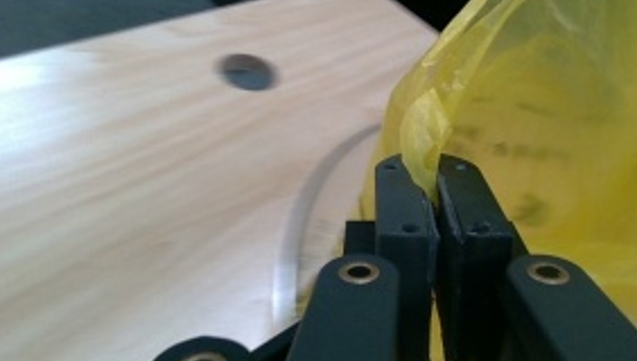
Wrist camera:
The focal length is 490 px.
The yellow bag at (x=624, y=100) has a depth from the camera of 0.15 m.
The front-to-back separation from point (x=552, y=335) back to point (x=132, y=43) is 0.34 m.
The distance from point (x=132, y=43) to the yellow bag at (x=624, y=100) is 0.36 m.
Out of point (x=482, y=346) and point (x=30, y=244), the one further from the camera is point (x=30, y=244).
The range from the camera to point (x=396, y=48) is 0.51 m.
